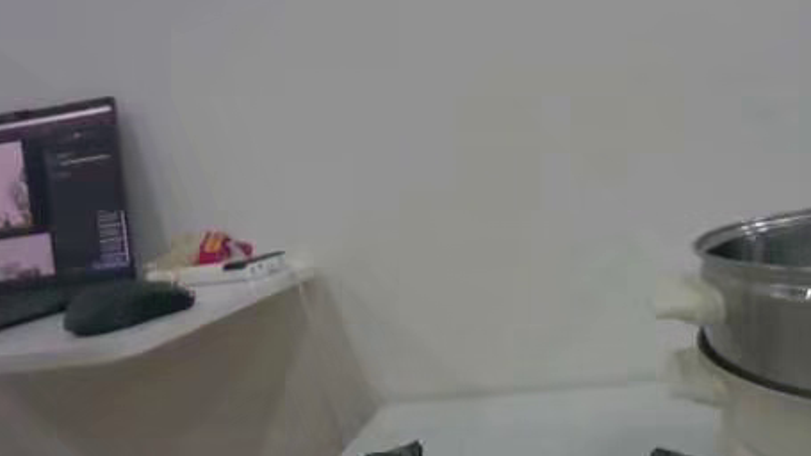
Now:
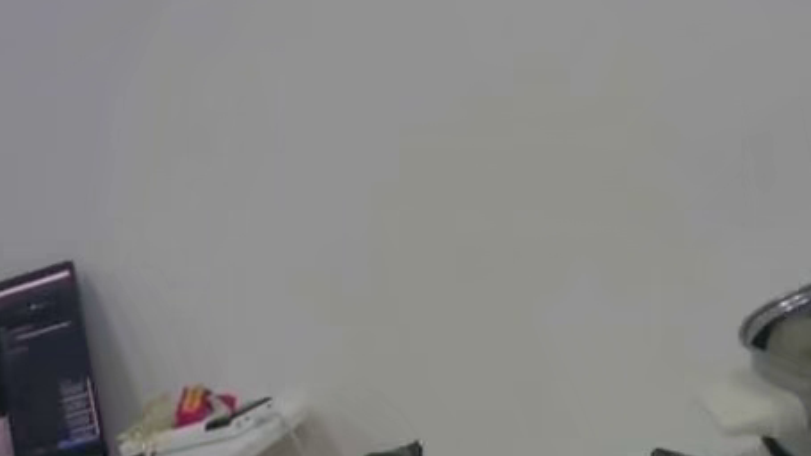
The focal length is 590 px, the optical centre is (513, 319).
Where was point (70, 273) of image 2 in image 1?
[111, 109]
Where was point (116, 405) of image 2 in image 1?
[146, 239]
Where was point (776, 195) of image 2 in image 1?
[782, 130]
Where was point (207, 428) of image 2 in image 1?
[224, 269]
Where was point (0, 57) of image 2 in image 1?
out of view
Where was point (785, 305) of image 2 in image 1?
[745, 229]
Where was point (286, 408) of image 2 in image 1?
[295, 264]
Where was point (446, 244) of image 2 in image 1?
[462, 132]
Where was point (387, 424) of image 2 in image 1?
[387, 293]
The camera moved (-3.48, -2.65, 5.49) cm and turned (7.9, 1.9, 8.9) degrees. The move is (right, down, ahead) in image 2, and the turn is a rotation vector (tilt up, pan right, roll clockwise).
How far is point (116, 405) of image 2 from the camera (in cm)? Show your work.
Match in image 1: (146, 239)
Lens distortion: small
With the camera's turn undone = (146, 239) rotated by (-7.9, -1.9, -8.9) degrees = (117, 380)
Disparity in y = 380 - 405 = -25 px
Pixels from centre = 380 - 319 = 61 px
Depth = (focal length * move down - pixels from centre * move ahead) / disparity = (590 * (-2.65) - 61 * 5.49) / (-25) = (-1563.5 - 334.89) / (-25) = -1898.39 / (-25) = 75.9 cm
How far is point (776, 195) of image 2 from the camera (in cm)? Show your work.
Match in image 1: (782, 130)
Lens distortion: small
With the camera's turn undone = (782, 130) rotated by (-7.9, -1.9, -8.9) degrees = (725, 183)
Disparity in x = 725 - 776 = -51 px
Pixels from centre = 725 - 513 = 212 px
Depth = (focal length * move right - pixels from centre * move ahead) / disparity = (590 * (-3.48) - 212 * 5.49) / (-51) = (-2053.2 - 1163.88) / (-51) = -3217.08 / (-51) = 63.1 cm
